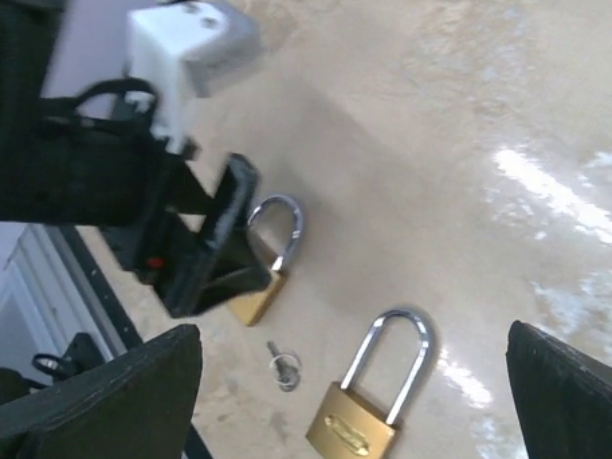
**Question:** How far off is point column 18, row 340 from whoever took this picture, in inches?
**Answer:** Around 25.3 in.

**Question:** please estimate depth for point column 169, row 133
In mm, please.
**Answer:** Around 285 mm.

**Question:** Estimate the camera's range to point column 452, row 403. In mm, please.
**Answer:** Around 308 mm.

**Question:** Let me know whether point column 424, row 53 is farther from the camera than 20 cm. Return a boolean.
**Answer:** True

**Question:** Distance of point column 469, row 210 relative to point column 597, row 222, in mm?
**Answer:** Around 77 mm.

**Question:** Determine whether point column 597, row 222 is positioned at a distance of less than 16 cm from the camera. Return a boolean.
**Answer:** False

